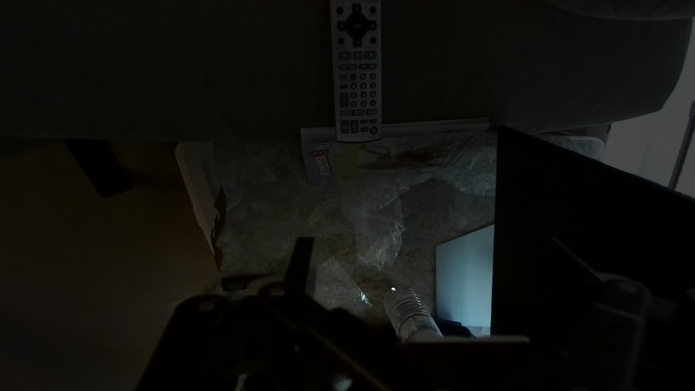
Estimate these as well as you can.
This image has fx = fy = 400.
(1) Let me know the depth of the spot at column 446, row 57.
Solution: 44.1 centimetres
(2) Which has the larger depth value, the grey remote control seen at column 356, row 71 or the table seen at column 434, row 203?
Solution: the table
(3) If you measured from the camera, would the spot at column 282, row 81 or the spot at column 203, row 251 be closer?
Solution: the spot at column 282, row 81
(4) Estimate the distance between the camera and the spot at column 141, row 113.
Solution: 42.9 centimetres
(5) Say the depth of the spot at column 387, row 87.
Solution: 44.6 centimetres
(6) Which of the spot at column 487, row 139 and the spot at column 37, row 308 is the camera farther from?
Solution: the spot at column 37, row 308
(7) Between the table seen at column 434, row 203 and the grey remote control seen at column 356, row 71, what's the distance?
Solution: 32.2 centimetres
